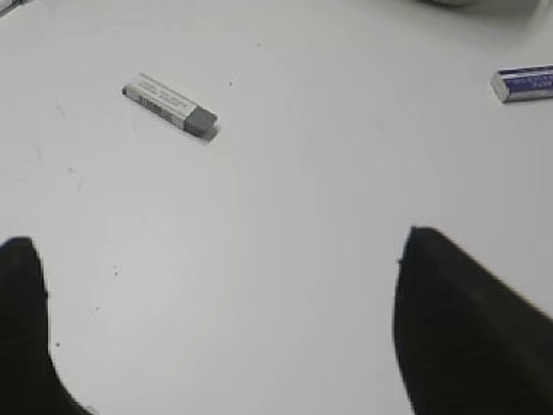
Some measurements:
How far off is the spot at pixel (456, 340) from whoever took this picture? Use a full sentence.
The distance from the camera to the spot at pixel (456, 340) is 10.0 centimeters.
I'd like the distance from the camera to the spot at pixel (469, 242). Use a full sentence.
Along the camera's viewing axis, the spot at pixel (469, 242) is 40.1 centimeters out.
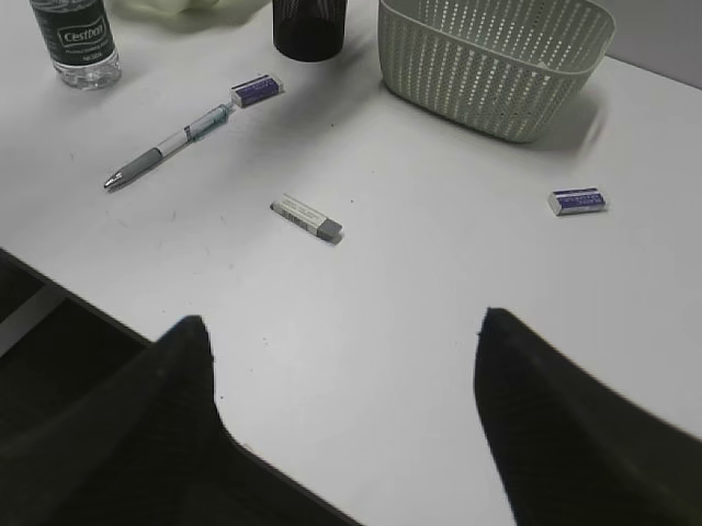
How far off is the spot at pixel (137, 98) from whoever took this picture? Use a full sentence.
The distance from the camera to the spot at pixel (137, 98) is 51.4 centimeters.
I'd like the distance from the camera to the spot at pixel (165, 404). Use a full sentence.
Along the camera's viewing axis, the spot at pixel (165, 404) is 9.2 centimeters out.
